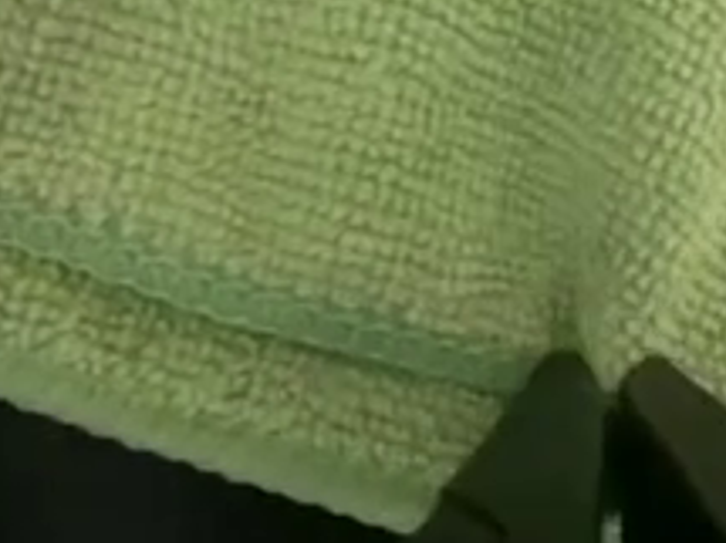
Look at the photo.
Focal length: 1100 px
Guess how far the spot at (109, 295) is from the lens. 4 in
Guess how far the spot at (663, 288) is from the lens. 4 in
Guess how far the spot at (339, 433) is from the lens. 4 in
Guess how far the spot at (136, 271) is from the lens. 4 in
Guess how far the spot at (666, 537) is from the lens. 3 in
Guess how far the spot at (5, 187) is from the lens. 4 in
